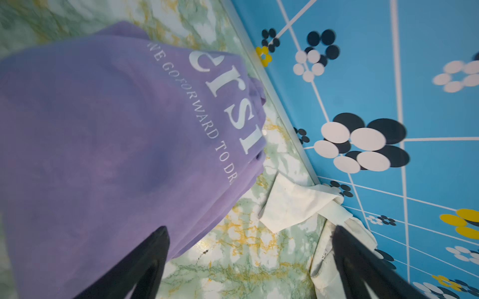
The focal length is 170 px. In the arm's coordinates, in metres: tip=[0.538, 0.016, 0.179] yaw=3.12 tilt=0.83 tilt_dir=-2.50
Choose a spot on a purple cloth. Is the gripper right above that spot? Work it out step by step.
Purple cloth: at (123, 144)
Going straight down, the gripper lands at: (193, 200)
Offset right in the picture ≈ -0.049 m
Offset up in the picture ≈ 0.048 m
Picture right, in the arm's axes = (cos(yaw), sin(yaw)) = (cos(3.12), sin(3.12)) = (-1.000, 0.022)
Picture up, in the arm's axes = (-sin(yaw), cos(yaw)) = (-0.022, -1.000)
Move = offset right * picture right + offset up * picture up = -0.049 * (-1.000, 0.022) + 0.048 * (-0.022, -1.000) = (0.048, -0.049) m
Target = tip + move = (0.538, 0.016) + (0.048, -0.049) = (0.586, -0.033) m
Length of the move = sqrt(0.048^2 + (-0.049)^2) = 0.069 m
Lined up (within 0.02 m)? 0.069 >= 0.02, so no
